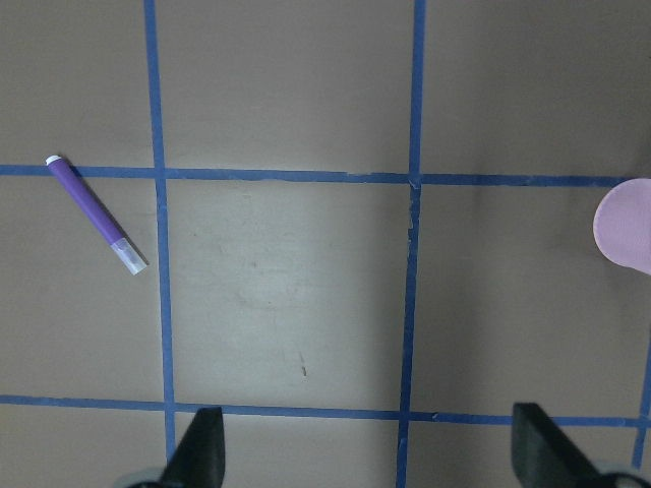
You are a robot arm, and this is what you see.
Given the gripper's current pointing direction, how far ahead of the fingertips is the pen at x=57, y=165?
[a] 29.1 centimeters
[b] 52.3 centimeters
a
Which way and how far, horizontally and vertically, to line the fingers up with the pen?
[a] right: 26.8 centimeters, then down: 10.0 centimeters
[b] left: 26.8 centimeters, then down: 10.0 centimeters
[c] right: 26.8 centimeters, then up: 10.0 centimeters
[d] left: 26.8 centimeters, then up: 10.0 centimeters
d
